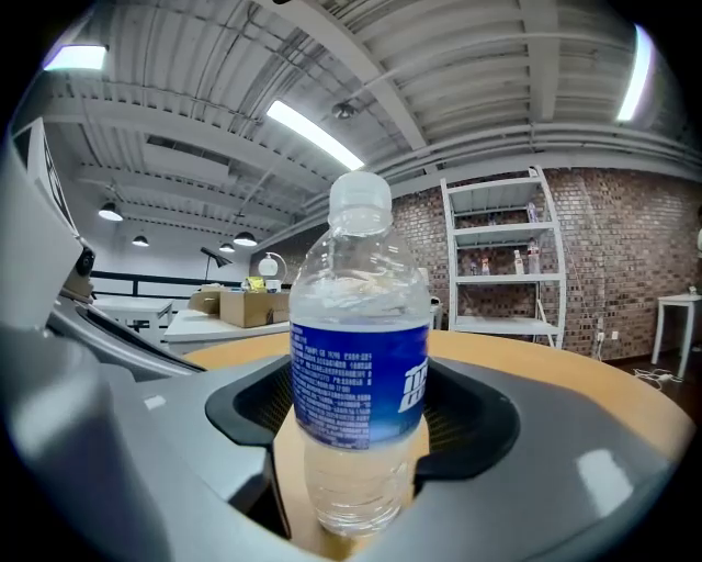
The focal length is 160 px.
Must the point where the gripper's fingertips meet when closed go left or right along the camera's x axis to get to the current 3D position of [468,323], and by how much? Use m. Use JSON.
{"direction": "right", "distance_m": 1.071}

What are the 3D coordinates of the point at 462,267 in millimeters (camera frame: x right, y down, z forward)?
(1322, -94, 1760)

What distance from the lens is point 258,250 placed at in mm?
5219

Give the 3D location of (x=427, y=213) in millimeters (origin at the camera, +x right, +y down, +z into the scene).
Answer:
(1041, -854, 2089)

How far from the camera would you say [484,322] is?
1289 millimetres

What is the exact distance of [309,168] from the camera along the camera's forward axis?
2552 mm

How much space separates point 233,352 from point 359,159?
2028 mm

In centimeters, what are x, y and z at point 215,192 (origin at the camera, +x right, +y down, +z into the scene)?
(-298.6, -180.5, 276.4)

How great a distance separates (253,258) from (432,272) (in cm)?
543.0

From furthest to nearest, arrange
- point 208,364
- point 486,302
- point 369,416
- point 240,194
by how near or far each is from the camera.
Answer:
point 240,194 > point 486,302 > point 208,364 > point 369,416

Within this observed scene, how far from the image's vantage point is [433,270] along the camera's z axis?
1.997 m

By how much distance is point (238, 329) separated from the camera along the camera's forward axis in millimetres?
504

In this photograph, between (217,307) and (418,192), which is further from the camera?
(418,192)

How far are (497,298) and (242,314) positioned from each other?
2.238 m

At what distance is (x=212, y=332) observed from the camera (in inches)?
17.10

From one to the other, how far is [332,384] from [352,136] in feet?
8.678

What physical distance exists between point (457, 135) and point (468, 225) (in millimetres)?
1295

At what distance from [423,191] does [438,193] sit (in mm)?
221

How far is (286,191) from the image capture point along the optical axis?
10.038 ft

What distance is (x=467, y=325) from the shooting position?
1.223 m

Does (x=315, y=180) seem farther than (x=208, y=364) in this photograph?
Yes

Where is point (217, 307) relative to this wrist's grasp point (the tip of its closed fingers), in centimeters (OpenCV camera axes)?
(-68.2, 11.5, 59.2)

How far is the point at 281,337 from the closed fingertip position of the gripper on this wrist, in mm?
528

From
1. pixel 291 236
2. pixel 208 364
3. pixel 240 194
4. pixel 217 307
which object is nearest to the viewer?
pixel 208 364

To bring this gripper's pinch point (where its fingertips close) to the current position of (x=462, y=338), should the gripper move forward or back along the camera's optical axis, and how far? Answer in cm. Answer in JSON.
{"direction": "forward", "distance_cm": 42.0}

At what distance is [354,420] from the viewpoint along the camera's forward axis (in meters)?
0.062
